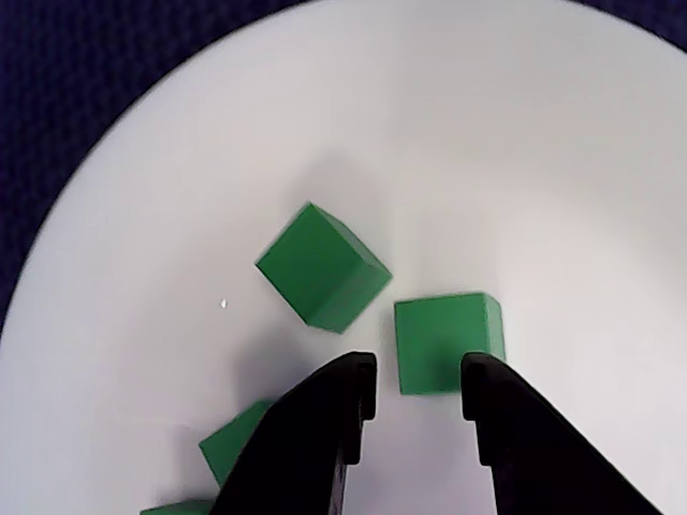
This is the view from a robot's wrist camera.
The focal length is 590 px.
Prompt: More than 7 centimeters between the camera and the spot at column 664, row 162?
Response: yes

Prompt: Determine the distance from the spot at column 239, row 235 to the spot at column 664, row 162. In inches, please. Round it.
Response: roughly 5 inches

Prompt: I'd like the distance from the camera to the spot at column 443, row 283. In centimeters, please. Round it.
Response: roughly 16 centimeters

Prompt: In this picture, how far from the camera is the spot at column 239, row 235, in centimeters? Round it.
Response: roughly 17 centimeters

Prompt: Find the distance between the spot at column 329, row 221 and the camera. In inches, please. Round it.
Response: roughly 6 inches

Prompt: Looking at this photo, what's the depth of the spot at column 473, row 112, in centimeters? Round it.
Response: roughly 15 centimeters

